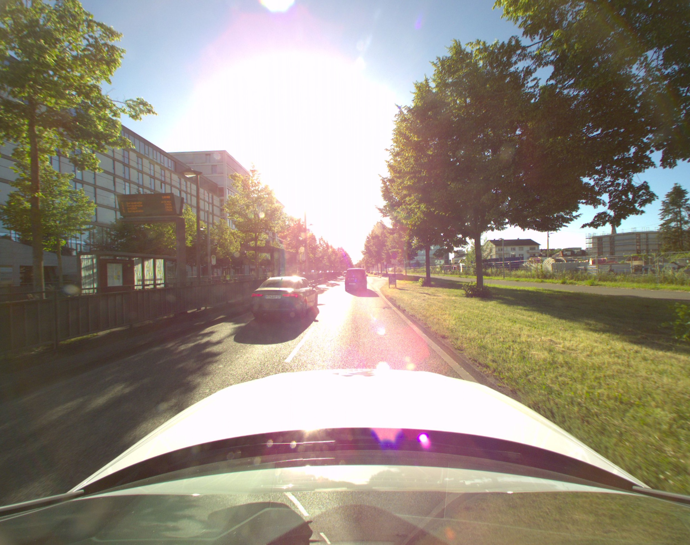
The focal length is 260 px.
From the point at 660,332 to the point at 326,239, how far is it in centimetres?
4106

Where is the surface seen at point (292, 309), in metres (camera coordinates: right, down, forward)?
(-1.67, 1.11, 7.61)

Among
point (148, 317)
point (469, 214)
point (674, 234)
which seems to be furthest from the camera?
point (674, 234)

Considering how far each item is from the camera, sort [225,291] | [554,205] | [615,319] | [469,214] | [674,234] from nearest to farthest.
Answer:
[615,319], [554,205], [225,291], [469,214], [674,234]

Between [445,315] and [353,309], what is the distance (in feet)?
13.1

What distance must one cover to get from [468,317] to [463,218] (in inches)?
429

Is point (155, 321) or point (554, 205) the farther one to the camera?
point (554, 205)

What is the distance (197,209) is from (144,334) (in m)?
4.26

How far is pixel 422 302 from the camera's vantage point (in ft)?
35.4

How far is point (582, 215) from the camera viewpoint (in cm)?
1211

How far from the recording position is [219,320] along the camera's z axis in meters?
8.03

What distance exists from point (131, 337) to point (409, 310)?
7468 millimetres

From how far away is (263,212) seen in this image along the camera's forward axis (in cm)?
1393

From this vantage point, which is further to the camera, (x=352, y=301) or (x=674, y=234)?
(x=674, y=234)

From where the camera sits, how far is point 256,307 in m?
7.44

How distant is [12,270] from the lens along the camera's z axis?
30.8 metres

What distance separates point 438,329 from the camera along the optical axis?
591 centimetres

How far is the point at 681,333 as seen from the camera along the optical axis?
4.82m

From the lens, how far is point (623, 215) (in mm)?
6684

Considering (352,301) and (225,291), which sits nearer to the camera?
(225,291)

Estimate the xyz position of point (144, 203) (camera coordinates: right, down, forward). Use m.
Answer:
(-5.98, -1.94, 7.50)

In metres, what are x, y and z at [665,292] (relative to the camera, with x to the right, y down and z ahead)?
(14.75, 0.97, 12.04)

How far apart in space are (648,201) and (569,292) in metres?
8.22
